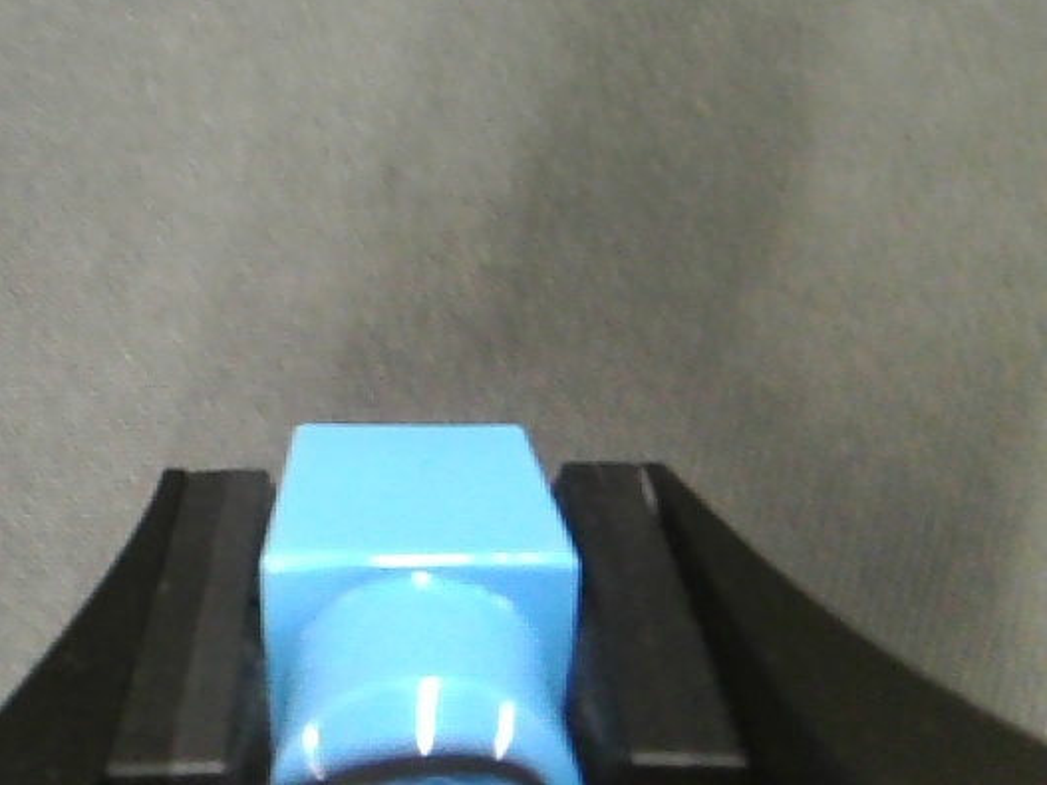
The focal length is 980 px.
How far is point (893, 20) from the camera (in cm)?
22.4
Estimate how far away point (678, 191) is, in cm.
22.4
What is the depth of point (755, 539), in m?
0.21
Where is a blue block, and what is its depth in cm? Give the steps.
Pixel: (412, 519)
Opposite edges: (261, 604), (579, 604)
Span in pixels = 579 - 261 = 318 px
Physical span ≈ 2.9 cm
Distance from the camera = focal length × physical span / span in pixels = 980 × 2.9 / 318 = 8.9 cm
